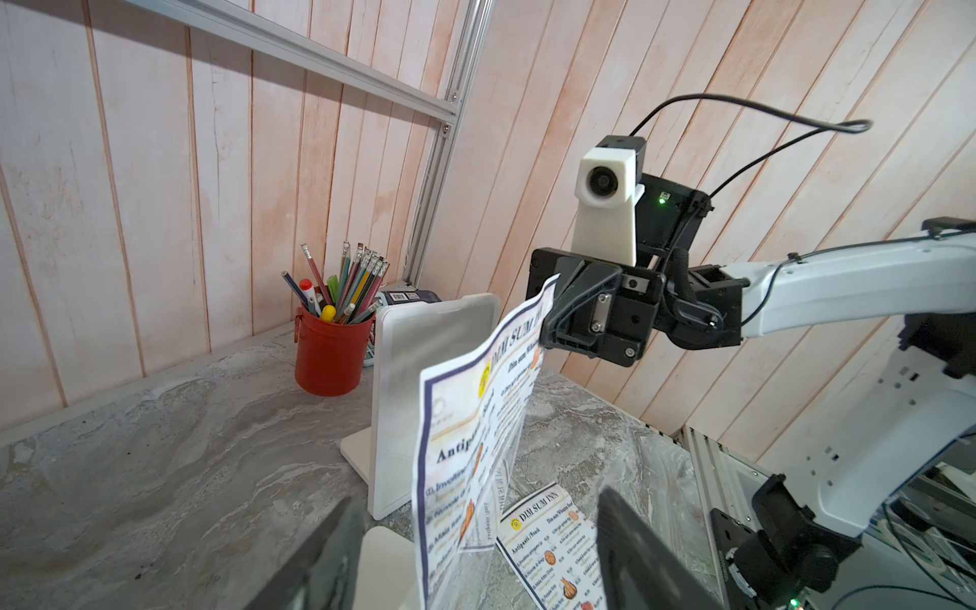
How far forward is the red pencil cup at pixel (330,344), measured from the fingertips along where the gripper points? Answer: 0.309 m
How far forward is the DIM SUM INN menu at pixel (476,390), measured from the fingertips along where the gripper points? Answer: 0.037 m
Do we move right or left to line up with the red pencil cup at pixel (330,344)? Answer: Left
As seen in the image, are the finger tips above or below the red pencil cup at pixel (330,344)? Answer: Below
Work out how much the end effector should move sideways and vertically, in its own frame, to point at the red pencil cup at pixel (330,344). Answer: Left by 0.189 m, then down by 0.143 m
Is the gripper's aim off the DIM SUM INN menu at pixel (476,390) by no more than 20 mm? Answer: Yes
